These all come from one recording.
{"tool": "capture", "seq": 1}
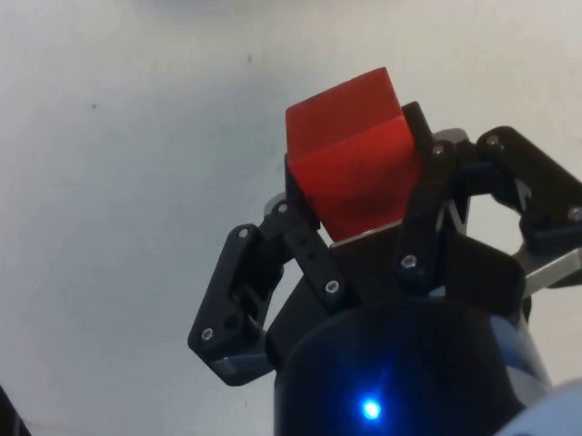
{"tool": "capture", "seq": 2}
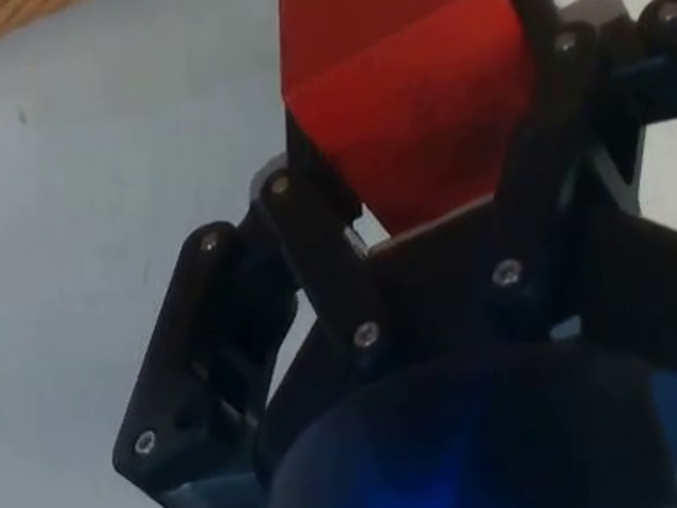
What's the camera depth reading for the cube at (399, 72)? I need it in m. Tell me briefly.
Roughly 0.186 metres.
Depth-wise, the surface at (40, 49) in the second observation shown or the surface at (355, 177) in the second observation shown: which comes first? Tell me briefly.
It looks like the surface at (355, 177) in the second observation shown is nearer.
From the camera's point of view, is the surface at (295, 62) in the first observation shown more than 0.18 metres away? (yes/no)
yes
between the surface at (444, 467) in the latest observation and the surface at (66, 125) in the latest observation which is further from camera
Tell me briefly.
The surface at (66, 125) in the latest observation is further away.
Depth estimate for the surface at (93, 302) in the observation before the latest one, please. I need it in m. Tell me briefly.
About 0.497 metres.
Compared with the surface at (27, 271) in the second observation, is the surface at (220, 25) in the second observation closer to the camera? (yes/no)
yes
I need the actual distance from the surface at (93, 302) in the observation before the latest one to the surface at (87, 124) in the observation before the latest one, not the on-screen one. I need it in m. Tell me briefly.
~0.175 metres
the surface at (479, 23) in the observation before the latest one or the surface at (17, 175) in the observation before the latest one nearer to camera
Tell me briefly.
The surface at (479, 23) in the observation before the latest one is closer.
